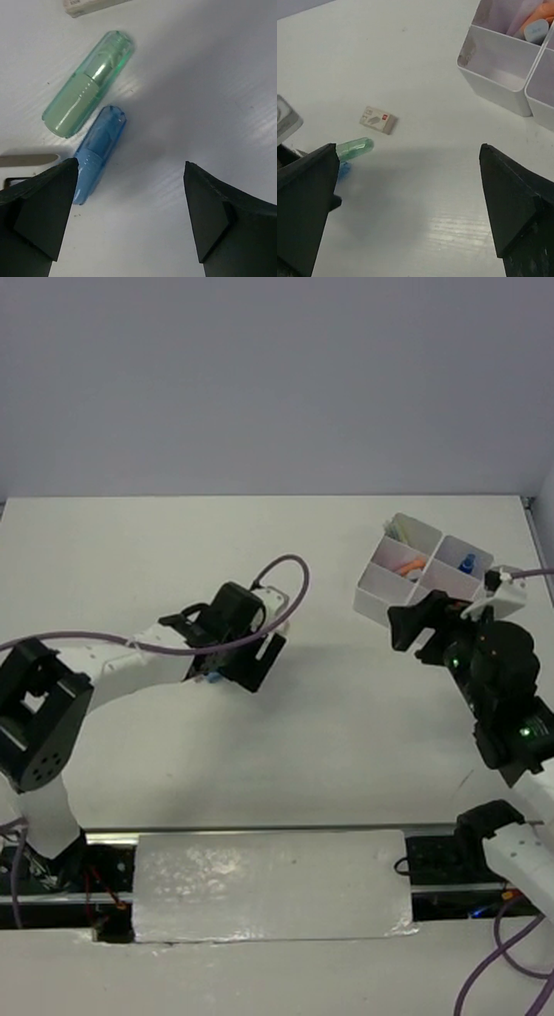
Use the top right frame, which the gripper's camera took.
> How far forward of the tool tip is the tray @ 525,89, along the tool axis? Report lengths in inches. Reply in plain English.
Along the tool axis, the tray @ 525,89 sits beyond the tool tip by 5.3 in.
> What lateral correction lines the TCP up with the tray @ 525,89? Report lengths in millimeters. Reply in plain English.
Seen from the wrist camera, the tray @ 525,89 is offset from the fingertips by 114 mm right.
